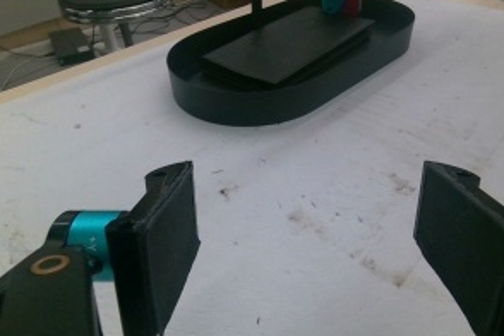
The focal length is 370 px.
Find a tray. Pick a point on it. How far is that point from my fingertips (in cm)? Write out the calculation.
Where the fingertips would meet: pixel (306, 208), depth ≈ 11.4 cm
Tray: pixel (254, 114), depth ≈ 29.2 cm
Ahead = object depth − fingertip depth = 29.2 − 11.4 = 17.8 cm
Right of the fingertips ≈ -2.5 cm
Down from the fingertips ≈ -6.2 cm
Total distance = √(ahead² + right² + down²) = √(17.8² + (-2.5)² + (-6.2)²) = 19.0 cm
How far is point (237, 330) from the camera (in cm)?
17.4
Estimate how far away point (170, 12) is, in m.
2.45
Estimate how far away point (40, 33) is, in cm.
204.7
